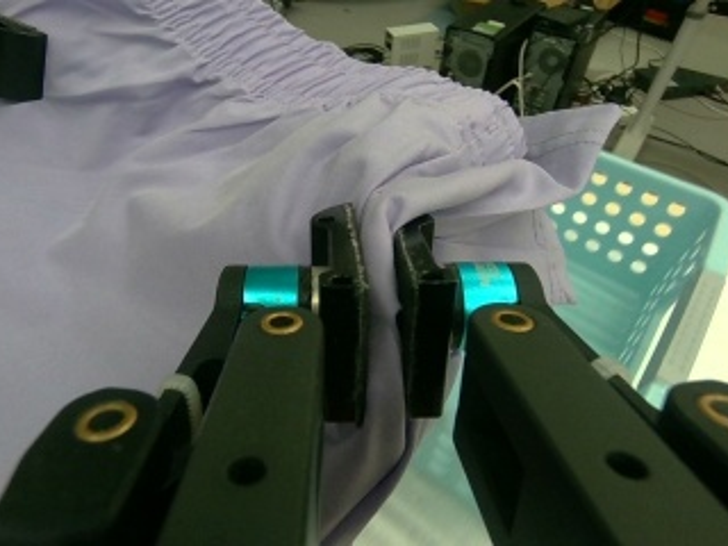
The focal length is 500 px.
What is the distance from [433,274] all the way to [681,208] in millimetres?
264

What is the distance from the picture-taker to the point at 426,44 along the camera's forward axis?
198.3 cm

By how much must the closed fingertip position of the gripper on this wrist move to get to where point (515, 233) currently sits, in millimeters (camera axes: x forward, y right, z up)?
(27, 41, 17)

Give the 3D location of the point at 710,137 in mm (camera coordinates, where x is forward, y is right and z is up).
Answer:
(1748, 1164, 457)

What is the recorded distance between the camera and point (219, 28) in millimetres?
166

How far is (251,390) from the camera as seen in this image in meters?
0.059

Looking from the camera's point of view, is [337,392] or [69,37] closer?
[337,392]

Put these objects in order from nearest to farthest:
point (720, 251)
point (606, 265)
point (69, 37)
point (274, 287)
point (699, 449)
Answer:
point (699, 449) < point (274, 287) < point (69, 37) < point (720, 251) < point (606, 265)

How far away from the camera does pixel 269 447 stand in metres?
0.051

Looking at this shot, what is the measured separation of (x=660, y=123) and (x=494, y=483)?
207.9 cm

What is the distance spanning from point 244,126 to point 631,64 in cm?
237.9

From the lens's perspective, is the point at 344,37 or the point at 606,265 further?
the point at 344,37

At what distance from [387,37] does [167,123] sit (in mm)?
2018

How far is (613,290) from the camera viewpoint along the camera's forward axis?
0.337m

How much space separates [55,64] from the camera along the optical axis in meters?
0.153

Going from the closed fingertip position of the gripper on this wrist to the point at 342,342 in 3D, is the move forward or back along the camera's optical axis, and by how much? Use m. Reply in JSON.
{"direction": "back", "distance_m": 0.026}

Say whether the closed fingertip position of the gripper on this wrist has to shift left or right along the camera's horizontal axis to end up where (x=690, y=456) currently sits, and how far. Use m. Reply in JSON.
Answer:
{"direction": "right", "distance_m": 0.037}

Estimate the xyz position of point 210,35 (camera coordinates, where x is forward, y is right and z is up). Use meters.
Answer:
(0.165, -0.053, 0.081)

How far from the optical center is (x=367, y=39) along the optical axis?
2.256 meters

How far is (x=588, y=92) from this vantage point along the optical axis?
187.7cm

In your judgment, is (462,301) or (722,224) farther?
(722,224)

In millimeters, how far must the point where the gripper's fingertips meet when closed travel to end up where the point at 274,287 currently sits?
31

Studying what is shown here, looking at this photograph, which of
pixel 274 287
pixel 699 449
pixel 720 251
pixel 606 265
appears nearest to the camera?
pixel 699 449

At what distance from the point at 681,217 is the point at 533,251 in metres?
0.199

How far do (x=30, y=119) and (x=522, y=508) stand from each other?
176 millimetres

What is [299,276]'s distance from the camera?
0.291ft

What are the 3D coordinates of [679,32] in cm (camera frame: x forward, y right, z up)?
(143.2, 87.0, 66.7)
